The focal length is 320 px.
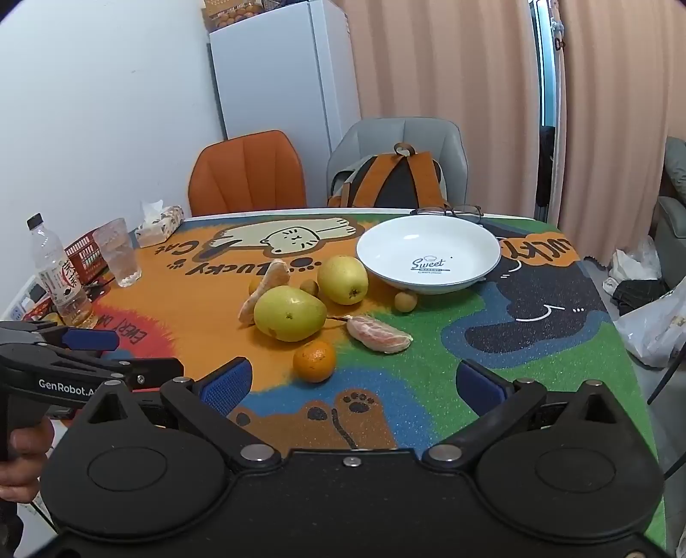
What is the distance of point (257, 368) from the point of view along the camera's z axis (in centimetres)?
33.1

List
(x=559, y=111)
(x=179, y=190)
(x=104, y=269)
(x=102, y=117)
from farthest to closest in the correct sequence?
(x=559, y=111) → (x=179, y=190) → (x=102, y=117) → (x=104, y=269)

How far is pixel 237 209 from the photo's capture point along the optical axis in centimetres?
122.6

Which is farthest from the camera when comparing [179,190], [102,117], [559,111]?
[559,111]

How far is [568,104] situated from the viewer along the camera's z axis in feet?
3.679

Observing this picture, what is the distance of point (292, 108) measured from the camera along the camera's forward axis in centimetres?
113.1

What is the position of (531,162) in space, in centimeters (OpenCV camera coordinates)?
(92.8, -62.7, 138.6)

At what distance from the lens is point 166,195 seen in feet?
3.321

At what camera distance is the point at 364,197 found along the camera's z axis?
0.877 meters

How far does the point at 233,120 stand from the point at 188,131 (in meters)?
0.219

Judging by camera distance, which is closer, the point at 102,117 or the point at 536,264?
the point at 536,264

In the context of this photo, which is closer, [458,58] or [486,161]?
[458,58]

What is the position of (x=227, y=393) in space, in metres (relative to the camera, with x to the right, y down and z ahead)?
(-0.046, 0.040, 0.106)

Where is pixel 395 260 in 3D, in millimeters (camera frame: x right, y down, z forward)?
(62, -34, 467)

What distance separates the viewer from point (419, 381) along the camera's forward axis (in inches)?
11.56

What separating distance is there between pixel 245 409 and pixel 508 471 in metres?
0.288

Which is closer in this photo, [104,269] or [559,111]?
[104,269]

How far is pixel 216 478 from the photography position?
45 mm

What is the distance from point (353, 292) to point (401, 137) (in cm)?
78.2

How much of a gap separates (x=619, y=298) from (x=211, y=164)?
6.800 feet

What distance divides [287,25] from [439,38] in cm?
74.3

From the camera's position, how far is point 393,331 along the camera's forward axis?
1.089 ft

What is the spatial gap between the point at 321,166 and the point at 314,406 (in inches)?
44.64
